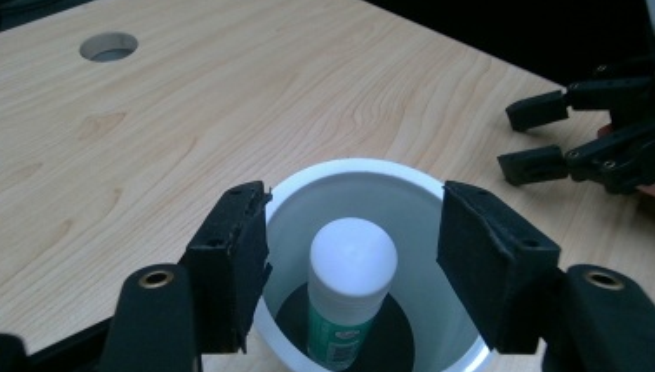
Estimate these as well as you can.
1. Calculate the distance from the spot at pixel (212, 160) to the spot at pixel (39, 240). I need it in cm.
I'd say 11.3 cm.
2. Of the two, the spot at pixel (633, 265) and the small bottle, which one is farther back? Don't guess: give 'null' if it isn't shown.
The spot at pixel (633, 265) is the farther one.
